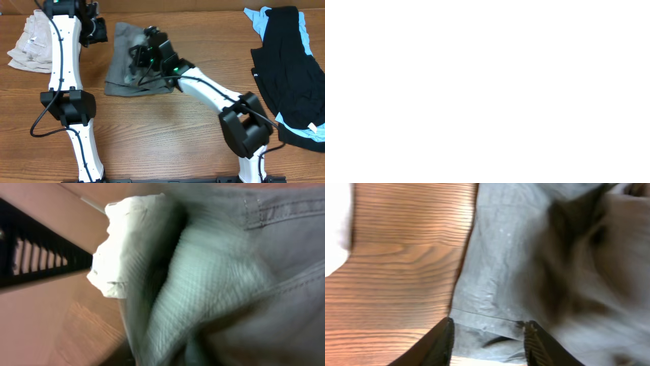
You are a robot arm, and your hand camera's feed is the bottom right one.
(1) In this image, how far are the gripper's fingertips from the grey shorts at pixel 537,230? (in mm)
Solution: I estimate 213 mm.
